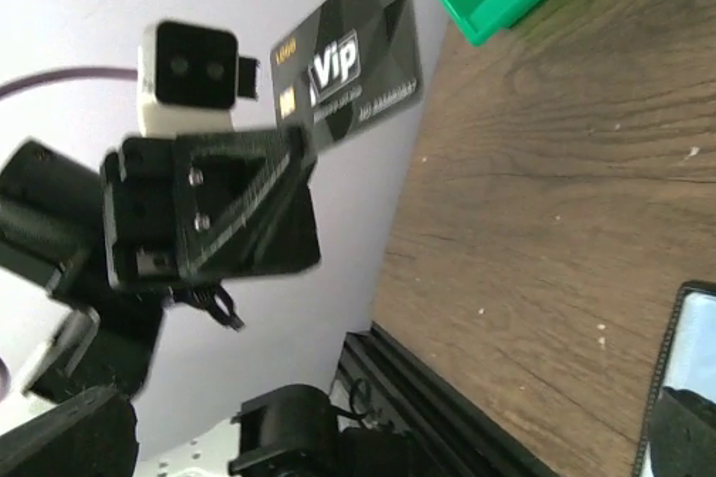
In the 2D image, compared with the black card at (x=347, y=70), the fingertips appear lower.
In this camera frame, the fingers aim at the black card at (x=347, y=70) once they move up.
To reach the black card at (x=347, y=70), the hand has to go left.
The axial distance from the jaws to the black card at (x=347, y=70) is 11.7 centimeters.
